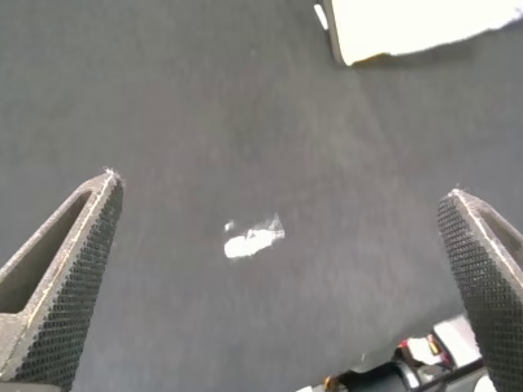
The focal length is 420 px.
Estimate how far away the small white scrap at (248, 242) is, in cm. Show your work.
Actual size ≈ 6.0 cm
Endpoints: (226, 255), (280, 225)
Size in the image = √((280 − 226)² + (255 − 225)²) = 62 px
Distance from the camera = focal length × actual size ÷ size in the image = 420 × 6.0 ÷ 62 = 40.6 cm
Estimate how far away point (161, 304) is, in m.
0.384
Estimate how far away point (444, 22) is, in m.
0.403
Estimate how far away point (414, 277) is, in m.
0.405
